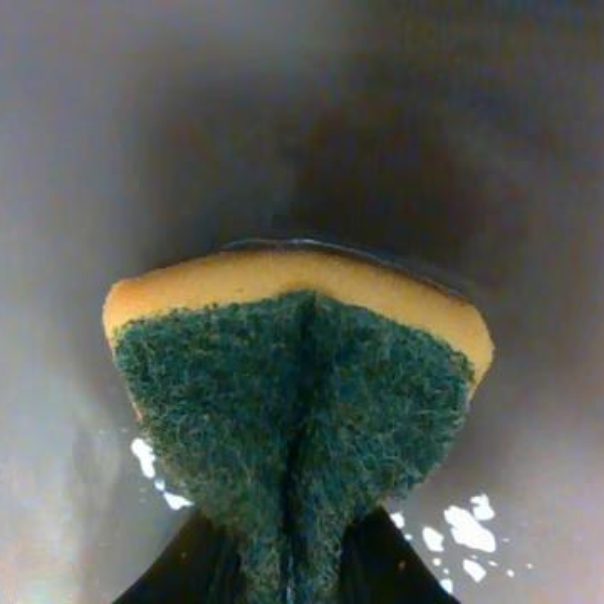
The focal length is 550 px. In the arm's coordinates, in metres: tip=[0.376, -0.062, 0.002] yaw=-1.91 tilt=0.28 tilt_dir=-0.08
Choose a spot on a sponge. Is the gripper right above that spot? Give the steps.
Sponge: pixel (304, 361)
Spot straight below the gripper: (289, 476)
Offset right in the picture ≈ 0.003 m
Offset up in the picture ≈ 0.028 m
Picture right, in the arm's axes = (cos(yaw), sin(yaw)) = (cos(-1.91), sin(-1.91)) = (-0.333, -0.943)
Picture up, in the arm's axes = (-sin(yaw), cos(yaw)) = (0.943, -0.333)
Move = offset right × picture right + offset up × picture up = 0.003 × (-0.333, -0.943) + 0.028 × (0.943, -0.333) = (0.025, -0.012) m
Goal = tip + move = (0.376, -0.062) + (0.025, -0.012) = (0.401, -0.074) m
Length of the move = √(0.025² + (-0.012)²) = 0.028 m
Lined up (within 0.02 m)? 0.028 ≥ 0.02, so no
